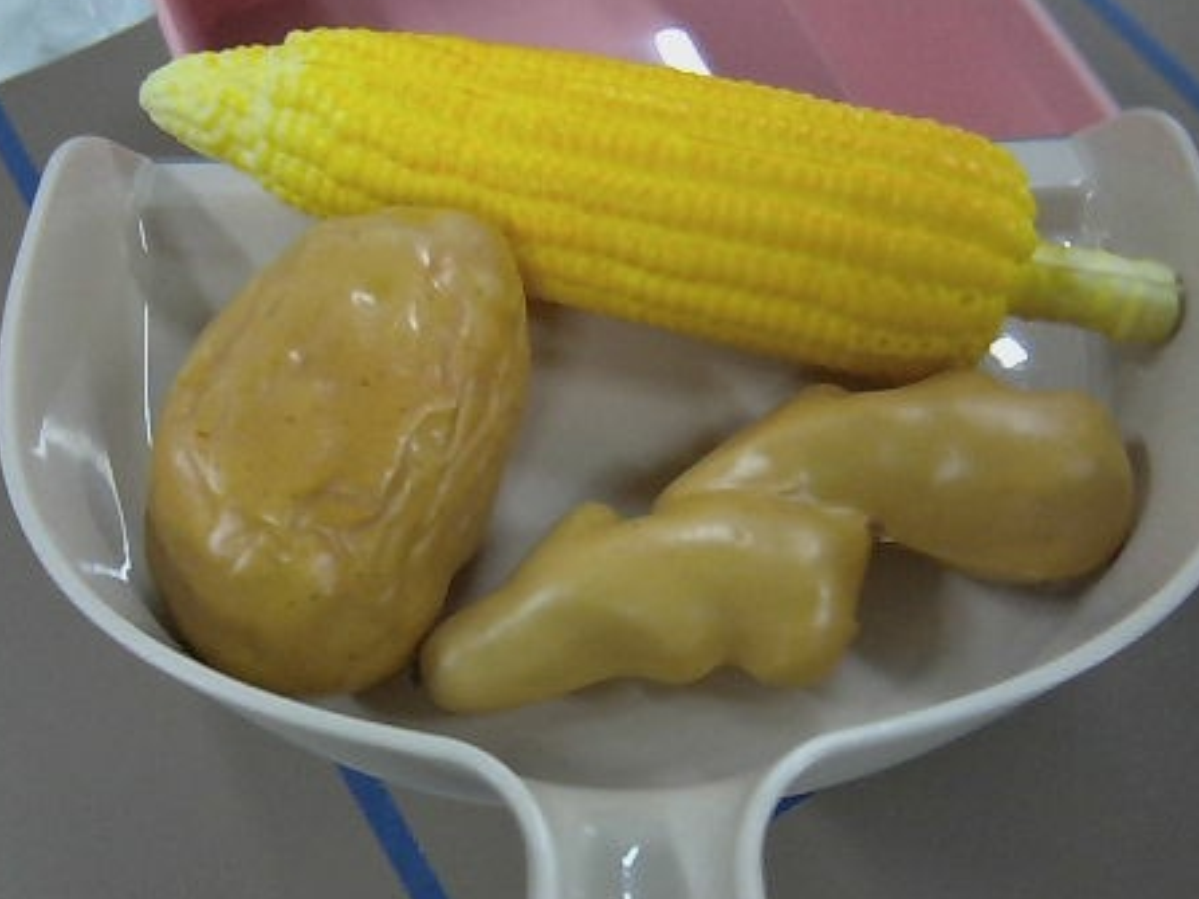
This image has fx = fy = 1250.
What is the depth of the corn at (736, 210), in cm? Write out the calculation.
Actual size ≈ 18.5 cm
Edge pixels: (163, 67), (1176, 320)
Apparent size = sqrt((1176 - 163)^2 + (320 - 67)^2) = 1044 px
Distance = focal length * actual size / apparent size = 1250 * 18.5 / 1044 = 22.2 cm
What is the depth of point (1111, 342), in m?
0.23
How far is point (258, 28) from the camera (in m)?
0.49
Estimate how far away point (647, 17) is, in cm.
48.3
